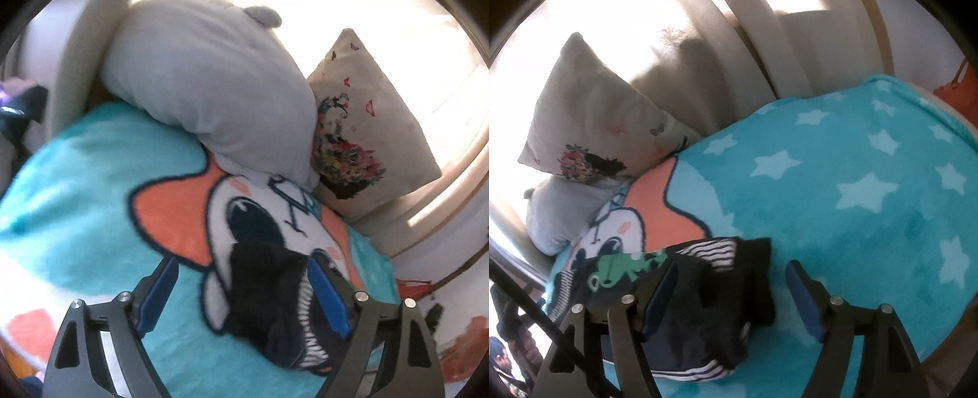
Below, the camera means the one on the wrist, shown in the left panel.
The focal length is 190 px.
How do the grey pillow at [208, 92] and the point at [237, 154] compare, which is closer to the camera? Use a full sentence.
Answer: Between the grey pillow at [208, 92] and the point at [237, 154], the lens is nearest to the grey pillow at [208, 92].
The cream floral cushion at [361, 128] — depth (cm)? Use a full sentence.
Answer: Looking through the camera, the cream floral cushion at [361, 128] is about 25.3 cm away.
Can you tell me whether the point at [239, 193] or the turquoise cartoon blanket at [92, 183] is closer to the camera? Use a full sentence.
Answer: For the point at [239, 193] versus the turquoise cartoon blanket at [92, 183], closer to the camera is the turquoise cartoon blanket at [92, 183].
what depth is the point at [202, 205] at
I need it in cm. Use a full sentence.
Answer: Looking through the camera, the point at [202, 205] is about 21.3 cm away.
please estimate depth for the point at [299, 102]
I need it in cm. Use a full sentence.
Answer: Relative to the camera, the point at [299, 102] sits at a depth of 23.0 cm.
